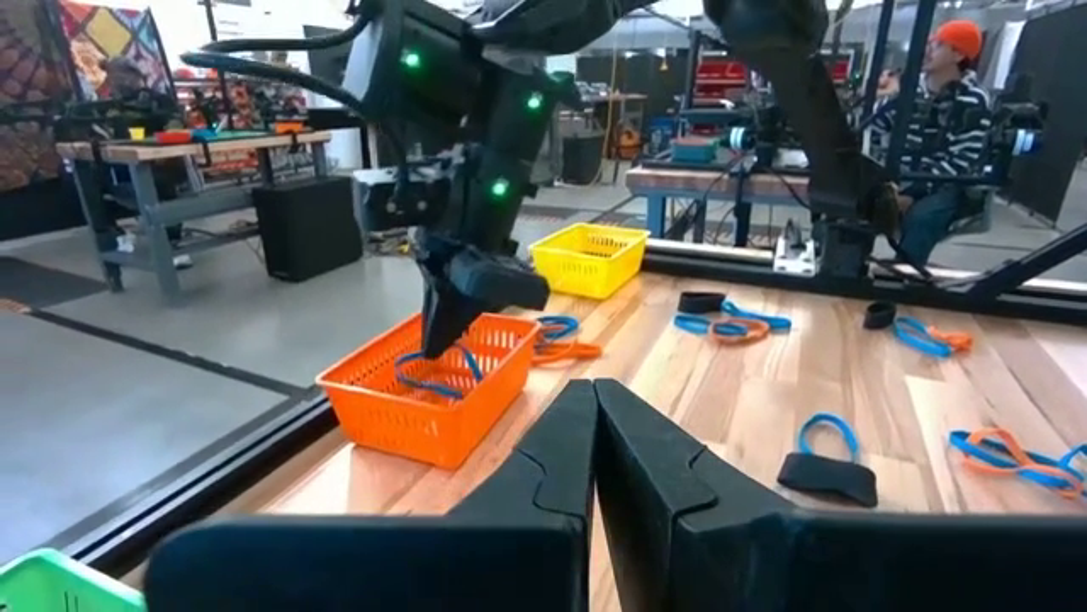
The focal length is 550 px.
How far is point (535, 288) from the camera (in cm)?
32.7
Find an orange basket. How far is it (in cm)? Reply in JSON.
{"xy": [401, 419], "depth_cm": 35.5}
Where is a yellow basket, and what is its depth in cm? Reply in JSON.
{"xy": [586, 257], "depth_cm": 65.7}
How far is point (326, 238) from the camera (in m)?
3.558
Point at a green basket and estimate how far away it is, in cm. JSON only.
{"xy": [46, 583], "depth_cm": 22.8}
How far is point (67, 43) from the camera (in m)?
3.048
